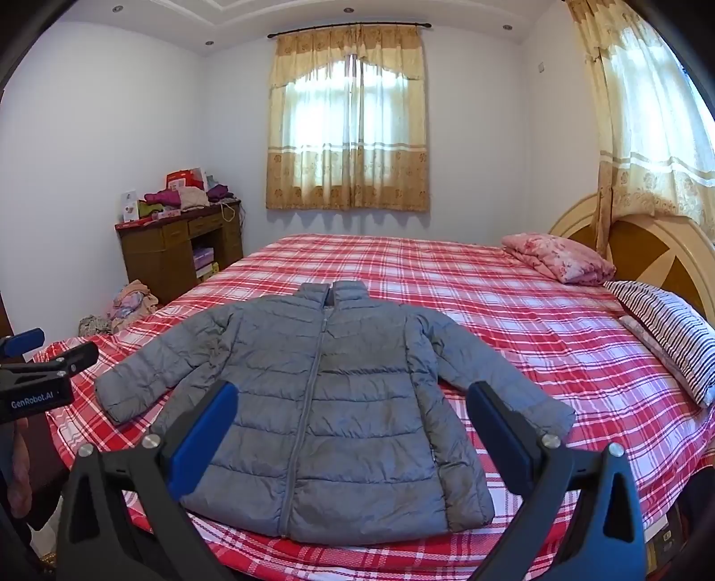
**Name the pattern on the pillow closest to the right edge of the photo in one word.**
Striped

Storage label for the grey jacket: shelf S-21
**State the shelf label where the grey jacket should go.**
The grey jacket should go on shelf S-21.

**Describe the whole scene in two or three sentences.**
A grey quilted jacket is spread out on a bed with a red and white plaid cover, with dark gripper jaws with blue pads in the foreground. Pillows and pink bedding lie near the headboard on the right, and a wooden desk piled with clothes and other items stands on the left. Yellowish curtains hang over the windows of the white-walled room.

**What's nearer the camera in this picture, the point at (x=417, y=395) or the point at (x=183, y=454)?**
The point at (x=183, y=454).

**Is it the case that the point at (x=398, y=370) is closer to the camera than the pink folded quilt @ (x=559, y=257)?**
Yep.

